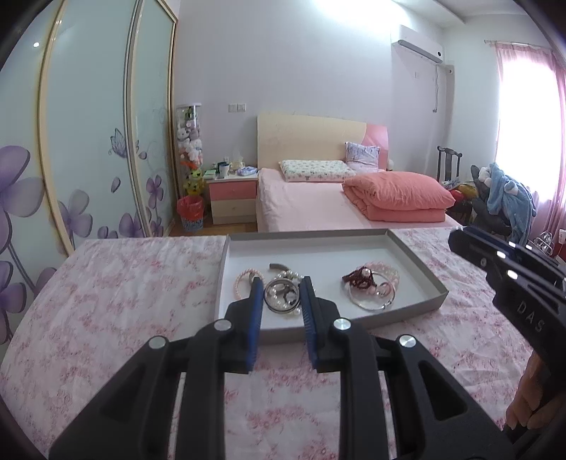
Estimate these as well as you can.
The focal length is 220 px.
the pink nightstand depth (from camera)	1.94 meters.
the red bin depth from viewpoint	1.82 meters.
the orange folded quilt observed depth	1.14 meters.
